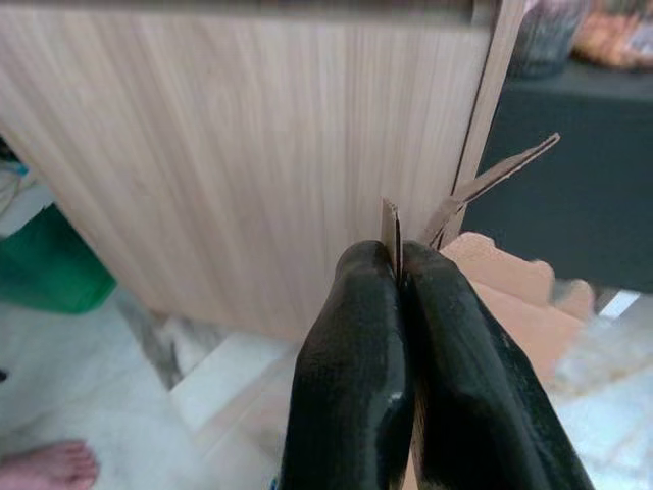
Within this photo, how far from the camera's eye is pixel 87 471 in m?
0.751

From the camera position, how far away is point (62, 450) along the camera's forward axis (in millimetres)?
772

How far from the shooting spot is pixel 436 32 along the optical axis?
30.0 centimetres

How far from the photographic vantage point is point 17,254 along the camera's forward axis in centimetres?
81.4

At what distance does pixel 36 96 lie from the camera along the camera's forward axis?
467 mm

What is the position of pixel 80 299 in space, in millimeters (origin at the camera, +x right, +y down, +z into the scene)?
(-552, 134, 929)

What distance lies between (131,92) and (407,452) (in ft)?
1.508

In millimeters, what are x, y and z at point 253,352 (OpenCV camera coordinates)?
(-149, 239, 874)

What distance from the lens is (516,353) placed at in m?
0.061

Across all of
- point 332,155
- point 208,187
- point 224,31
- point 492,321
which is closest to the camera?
point 492,321

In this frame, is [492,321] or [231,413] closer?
[492,321]

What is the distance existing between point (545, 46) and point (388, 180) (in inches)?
9.86

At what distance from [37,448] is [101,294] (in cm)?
32.7

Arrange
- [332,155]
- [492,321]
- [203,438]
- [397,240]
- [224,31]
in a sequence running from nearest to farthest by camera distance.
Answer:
[492,321]
[397,240]
[224,31]
[332,155]
[203,438]

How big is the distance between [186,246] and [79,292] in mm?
459

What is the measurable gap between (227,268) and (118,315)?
0.459 metres

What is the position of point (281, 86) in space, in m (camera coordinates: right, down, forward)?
(-0.038, -0.139, 0.371)

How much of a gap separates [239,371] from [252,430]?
0.123m

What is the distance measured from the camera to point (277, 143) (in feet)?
1.396

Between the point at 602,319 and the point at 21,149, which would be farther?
the point at 602,319

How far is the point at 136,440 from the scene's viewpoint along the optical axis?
782mm

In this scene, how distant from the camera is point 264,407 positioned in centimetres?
80.3
